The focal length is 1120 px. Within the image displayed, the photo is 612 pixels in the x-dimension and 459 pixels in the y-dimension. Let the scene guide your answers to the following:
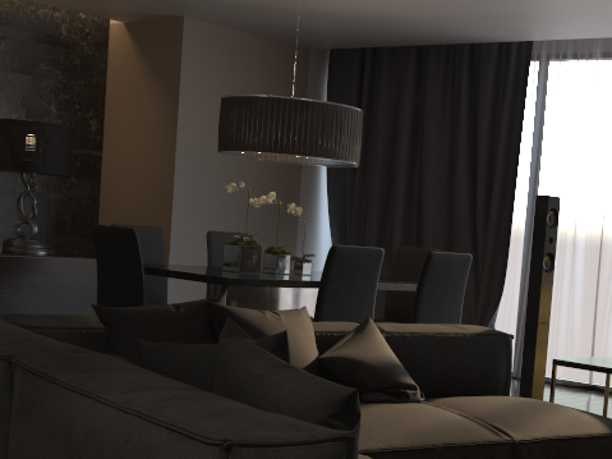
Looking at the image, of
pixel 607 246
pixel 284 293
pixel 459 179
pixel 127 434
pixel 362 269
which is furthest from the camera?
pixel 459 179

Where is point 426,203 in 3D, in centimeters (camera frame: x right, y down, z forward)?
(95, -21, 892)

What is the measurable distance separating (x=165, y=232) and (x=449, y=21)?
2.65 metres

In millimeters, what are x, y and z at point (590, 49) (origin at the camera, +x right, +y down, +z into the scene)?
(2096, -1333, 8210)

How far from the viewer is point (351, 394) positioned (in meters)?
2.23

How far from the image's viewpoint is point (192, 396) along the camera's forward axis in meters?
2.24

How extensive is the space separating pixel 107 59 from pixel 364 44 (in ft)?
6.67

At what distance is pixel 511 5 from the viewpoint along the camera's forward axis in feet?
22.9

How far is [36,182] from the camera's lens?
352 inches

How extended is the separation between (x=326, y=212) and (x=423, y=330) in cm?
533

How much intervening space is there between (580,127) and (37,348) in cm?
614

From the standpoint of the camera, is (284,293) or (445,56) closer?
(284,293)

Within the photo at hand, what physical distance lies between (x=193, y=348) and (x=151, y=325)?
1.01 m

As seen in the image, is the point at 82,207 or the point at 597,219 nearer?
the point at 597,219

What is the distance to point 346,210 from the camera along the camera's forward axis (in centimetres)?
966

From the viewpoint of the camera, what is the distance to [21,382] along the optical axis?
2.68 m

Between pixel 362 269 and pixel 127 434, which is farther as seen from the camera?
pixel 362 269

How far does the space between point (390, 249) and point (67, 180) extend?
8.42 feet

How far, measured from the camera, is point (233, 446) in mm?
1886

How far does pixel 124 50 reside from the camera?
30.0 ft

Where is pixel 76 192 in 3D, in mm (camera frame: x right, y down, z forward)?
(-1770, -276, 9171)

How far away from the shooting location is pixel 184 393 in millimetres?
2275

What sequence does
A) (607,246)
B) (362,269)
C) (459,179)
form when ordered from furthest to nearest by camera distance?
(459,179) > (607,246) > (362,269)
